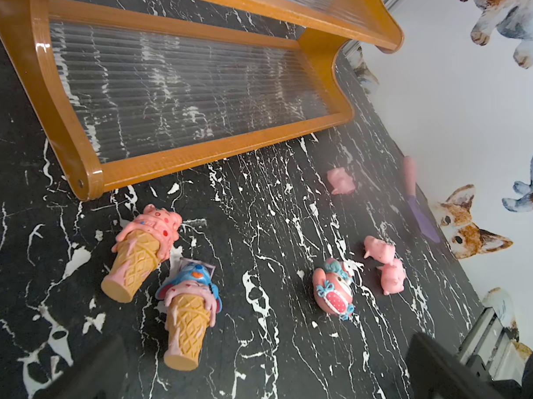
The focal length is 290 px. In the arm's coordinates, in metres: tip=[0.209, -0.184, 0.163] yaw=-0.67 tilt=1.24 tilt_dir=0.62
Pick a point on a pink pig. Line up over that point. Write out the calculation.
Pink pig: at (380, 250)
Going straight down, the gripper lands at: (120, 391)
Gap right in the picture ~ 0.297 m
Gap up in the picture ~ 0.169 m
Picture right, in the arm's axes = (cos(yaw), sin(yaw)) = (cos(-0.67), sin(-0.67)) = (0.784, -0.621)
Picture up, in the arm's axes = (-sin(yaw), cos(yaw)) = (0.621, 0.784)
Move = gap right * picture right + gap up * picture up = 0.297 * (0.784, -0.621) + 0.169 * (0.621, 0.784) = (0.338, -0.052) m
Goal = tip + move = (0.209, -0.184) + (0.338, -0.052) = (0.547, -0.236) m
Distance to move = sqrt(0.338**2 + (-0.052)**2) = 0.342 m
Lined up already (within 0.02 m)? 0.342 >= 0.02, so no
